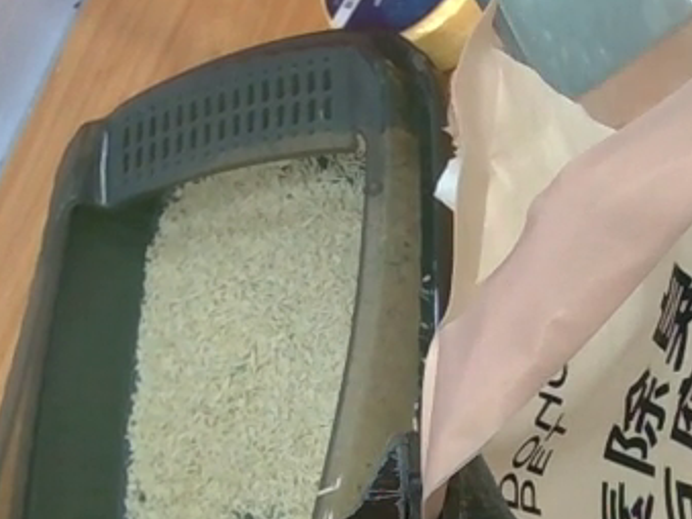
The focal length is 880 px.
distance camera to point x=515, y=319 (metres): 0.12
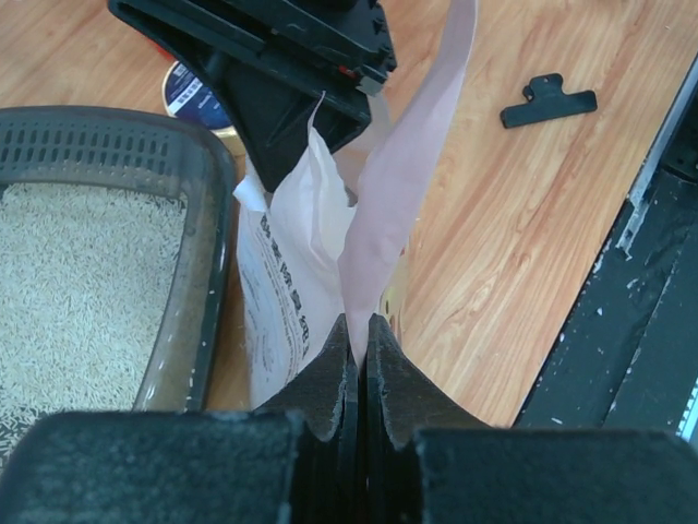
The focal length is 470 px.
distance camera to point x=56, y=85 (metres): 0.50
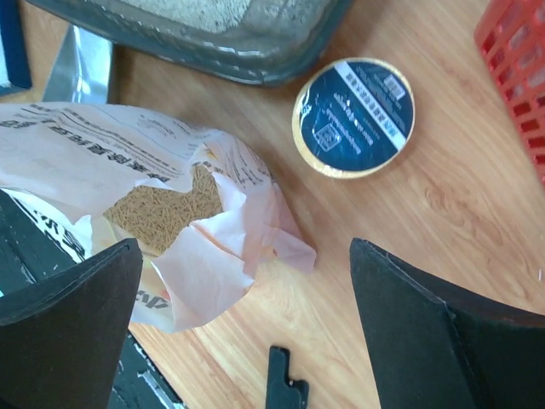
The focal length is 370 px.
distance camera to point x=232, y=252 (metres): 0.21
